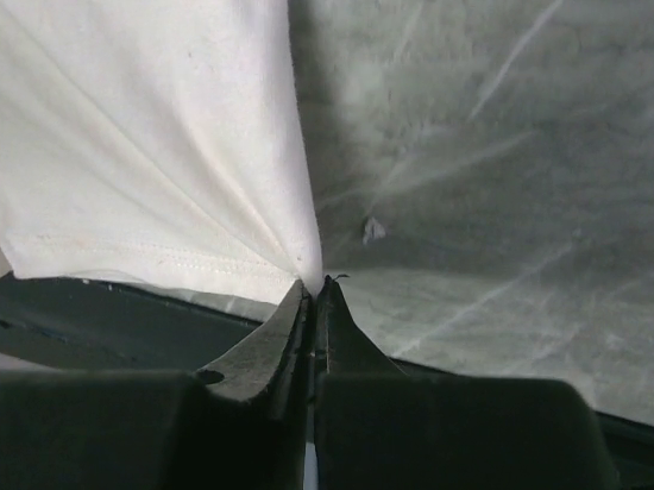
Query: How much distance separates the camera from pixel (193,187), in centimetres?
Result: 14.0 centimetres
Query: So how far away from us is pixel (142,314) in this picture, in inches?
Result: 8.9 inches
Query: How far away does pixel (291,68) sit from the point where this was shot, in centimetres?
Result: 11.0 centimetres
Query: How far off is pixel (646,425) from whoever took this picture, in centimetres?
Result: 18.9 centimetres
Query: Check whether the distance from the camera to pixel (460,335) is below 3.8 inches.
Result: no
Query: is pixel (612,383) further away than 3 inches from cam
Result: yes
